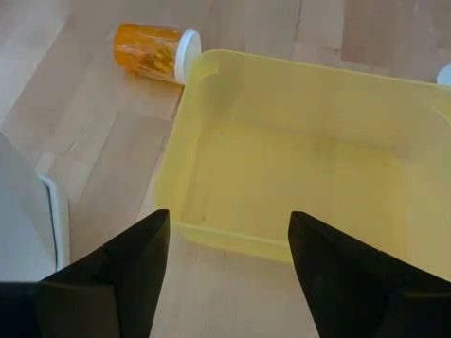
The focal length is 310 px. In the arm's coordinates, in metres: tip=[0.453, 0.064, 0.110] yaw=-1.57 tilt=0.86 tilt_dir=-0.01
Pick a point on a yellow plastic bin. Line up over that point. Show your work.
Yellow plastic bin: pixel (323, 175)
Where the gripper would land: (215, 283)
Error right in the picture: about 0.088 m
Error up in the picture: about 0.082 m
Picture right, in the arm's axes = (cos(yaw), sin(yaw)) = (cos(-1.57), sin(-1.57)) = (0.001, -1.000)
Picture up, in the arm's axes = (-sin(yaw), cos(yaw)) = (1.000, 0.001)
Move = error right * picture right + error up * picture up = 0.088 * (0.001, -1.000) + 0.082 * (1.000, 0.001) = (0.082, -0.088) m
Goal = tip + move = (0.453, 0.064) + (0.082, -0.088) = (0.535, -0.024) m
Length of the move = sqrt(0.082^2 + (-0.088)^2) = 0.120 m
Already lined up (within 0.02 m)? 0.120 >= 0.02, so no
